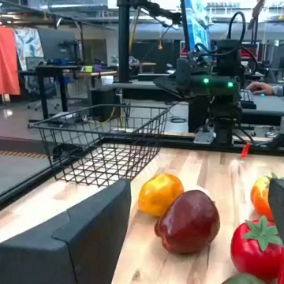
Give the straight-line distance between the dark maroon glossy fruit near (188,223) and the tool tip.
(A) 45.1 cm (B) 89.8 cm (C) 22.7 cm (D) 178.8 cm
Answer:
C
